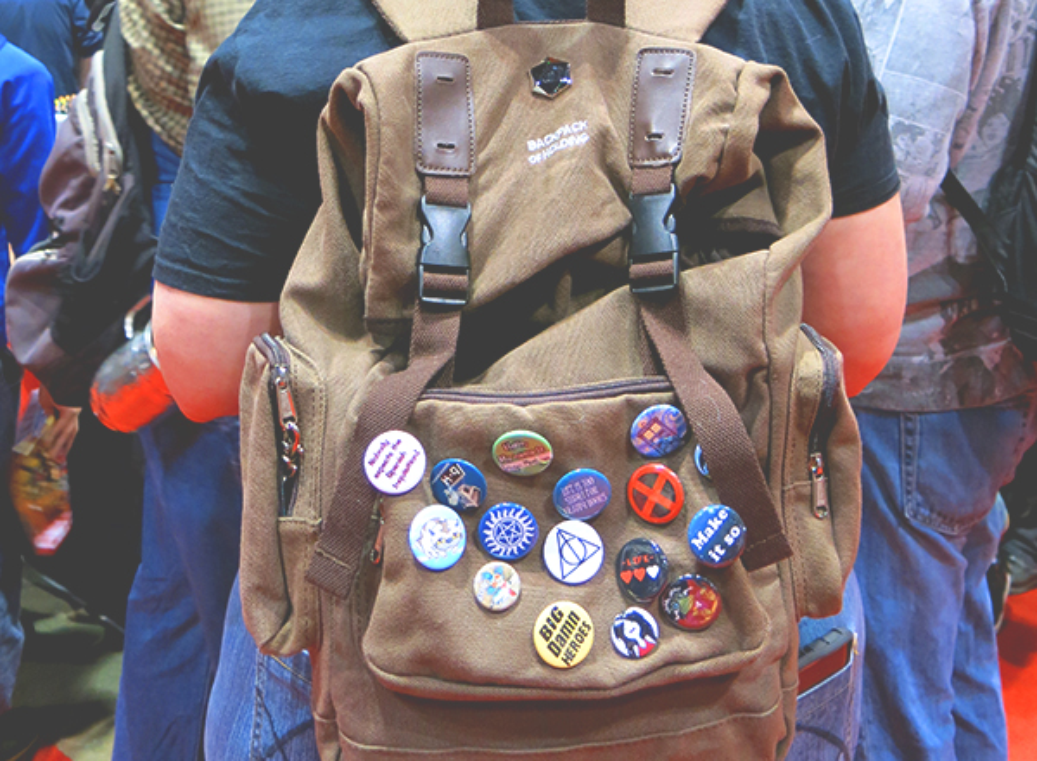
<question>Tell me how wide the backpack front pocket at pixel (505,644) is. Answer in a sentence.</question>
<answer>The physical width of the backpack front pocket at pixel (505,644) comes out to 22.5 centimeters.</answer>
<question>What does the backpack top flap at pixel (557,161) measure lengthwise? Answer in a sentence.</question>
<answer>The longest side of the backpack top flap at pixel (557,161) is approximately 28.7 centimeters.</answer>
<question>what's the real distance the backpack front pocket at pixel (505,644) to the backpack side pocket at pixel (279,497)
Answer in a sentence.</question>
<answer>Taking depth into account, the backpack front pocket at pixel (505,644) and the backpack side pocket at pixel (279,497) are 16.4 centimeters apart.</answer>
<question>how long the backpack compression strap at pixel (431,306) in real life
Answer in a sentence.</question>
<answer>The maximum extent of the backpack compression strap at pixel (431,306) is roughly 31.6 centimeters.</answer>
<question>The length of the backpack side pocket at pixel (279,497) is what? Answer in a sentence.</question>
<answer>Along its longest axis, the backpack side pocket at pixel (279,497) measures 18.6 centimeters.</answer>
